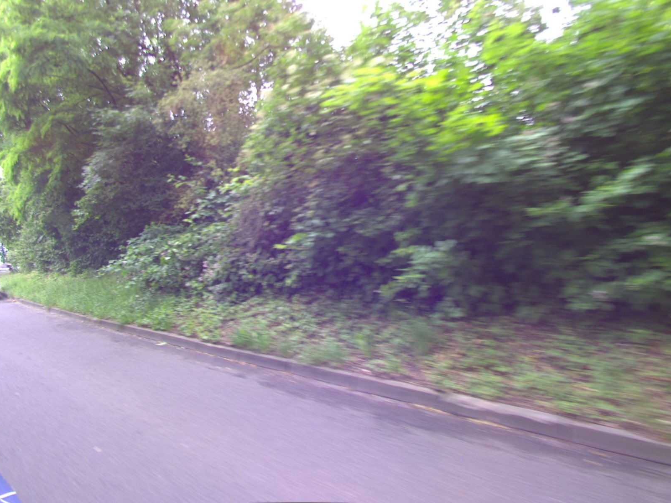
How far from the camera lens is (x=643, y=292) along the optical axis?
4452 millimetres

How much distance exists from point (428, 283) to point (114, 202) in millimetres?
11599

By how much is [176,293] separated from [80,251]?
36.4ft

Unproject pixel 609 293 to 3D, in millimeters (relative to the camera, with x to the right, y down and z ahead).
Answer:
(2778, 413, 4496)

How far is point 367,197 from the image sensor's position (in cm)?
796

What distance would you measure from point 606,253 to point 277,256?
16.8 feet

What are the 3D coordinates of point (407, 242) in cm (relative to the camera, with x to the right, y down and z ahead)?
(100, -12, 593)

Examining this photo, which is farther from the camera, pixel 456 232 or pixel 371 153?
pixel 371 153

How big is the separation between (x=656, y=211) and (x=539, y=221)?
1.38 meters

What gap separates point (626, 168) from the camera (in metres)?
4.96

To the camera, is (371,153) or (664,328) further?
(371,153)

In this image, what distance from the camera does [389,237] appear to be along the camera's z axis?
6.14 metres

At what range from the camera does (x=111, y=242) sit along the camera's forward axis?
14.3m

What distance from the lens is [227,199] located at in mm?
9812

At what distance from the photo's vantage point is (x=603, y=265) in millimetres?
5021

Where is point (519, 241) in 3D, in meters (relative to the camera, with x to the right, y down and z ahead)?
(2.20, -0.12, 5.23)

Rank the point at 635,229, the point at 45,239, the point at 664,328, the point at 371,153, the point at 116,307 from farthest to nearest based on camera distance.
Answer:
the point at 45,239 → the point at 116,307 → the point at 371,153 → the point at 635,229 → the point at 664,328

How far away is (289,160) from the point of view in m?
7.03

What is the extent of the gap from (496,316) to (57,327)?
8.95 m

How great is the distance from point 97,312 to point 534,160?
9.21 meters

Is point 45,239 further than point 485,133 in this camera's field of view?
Yes

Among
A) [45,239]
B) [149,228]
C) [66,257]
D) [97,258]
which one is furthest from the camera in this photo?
[45,239]

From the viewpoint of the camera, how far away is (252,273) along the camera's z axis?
7.91 meters
